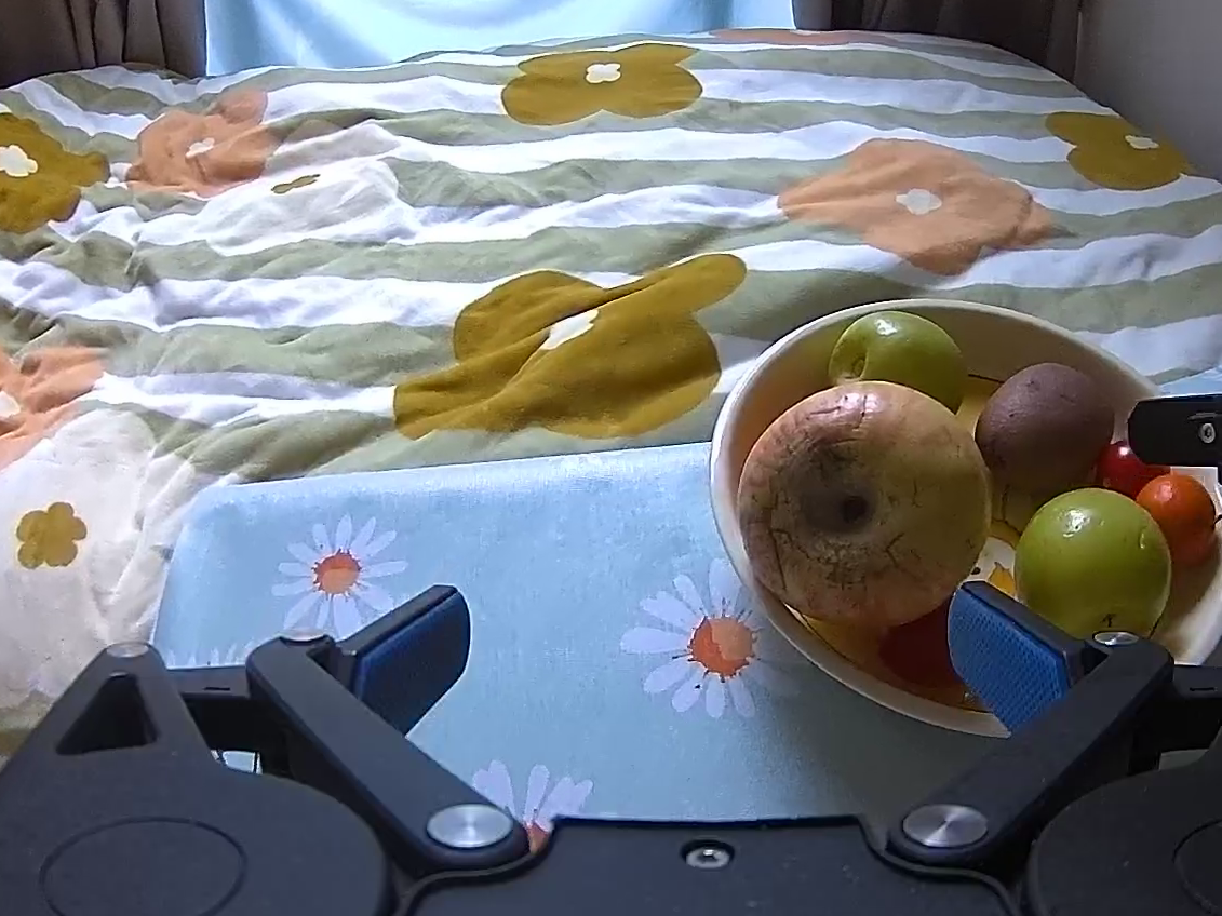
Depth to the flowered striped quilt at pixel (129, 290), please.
Looks like 72.6 cm.
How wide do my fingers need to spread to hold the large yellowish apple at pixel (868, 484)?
About 7.0 cm across.
